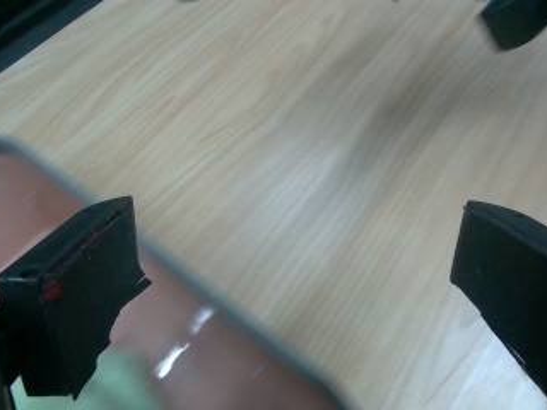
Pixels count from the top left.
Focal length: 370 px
1. Quick one: the point at 23,86 nearer the lens than the point at 58,310? True or false?
False
2. Quick one: the point at 281,21 nearer the lens than the point at 122,241? True or false?
False
3. Quick one: the point at 477,82 nearer the lens than the point at 125,325? True or false?
False
4. What's the distance from my viewpoint to the point at 123,253 (cm)? Tell me briefly.
Around 8.5 cm.
